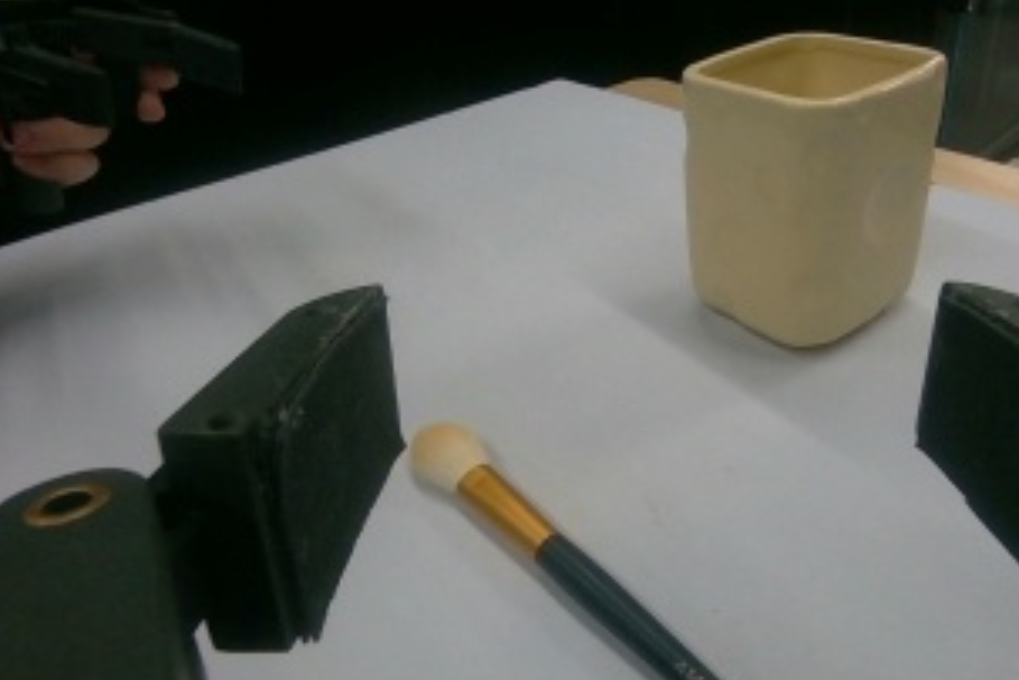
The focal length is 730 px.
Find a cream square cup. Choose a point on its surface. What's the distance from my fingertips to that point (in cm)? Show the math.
Where the fingertips would meet: pixel (664, 406), depth ≈ 11.2 cm
Cream square cup: pixel (808, 186), depth ≈ 26.7 cm
Ahead = object depth - fingertip depth = 26.7 - 11.2 = 15.5 cm
Right of the fingertips ≈ 6.5 cm
Down from the fingertips ≈ -6.9 cm
Distance = sqrt(ahead^2 + right^2 + down^2) = sqrt(15.5^2 + 6.5^2 + (-6.9)^2) = 18.2 cm
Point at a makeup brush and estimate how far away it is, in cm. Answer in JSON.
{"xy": [586, 590], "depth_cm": 21.9}
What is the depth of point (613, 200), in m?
0.47
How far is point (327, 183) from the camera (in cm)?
54.6
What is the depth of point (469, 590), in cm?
23.3
